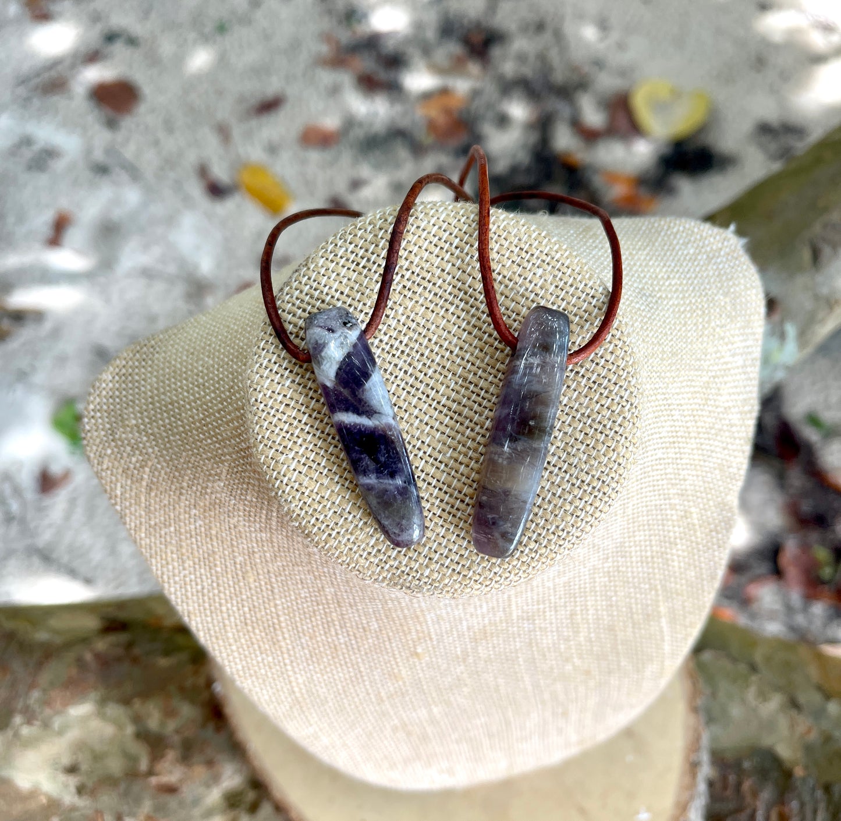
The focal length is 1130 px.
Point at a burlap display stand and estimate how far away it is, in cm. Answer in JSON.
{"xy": [439, 601], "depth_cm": 27.4}
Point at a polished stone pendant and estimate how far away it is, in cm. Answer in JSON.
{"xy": [521, 431], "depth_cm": 22.7}
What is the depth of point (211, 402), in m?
0.27
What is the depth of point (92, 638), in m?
0.37
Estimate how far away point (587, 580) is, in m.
0.29
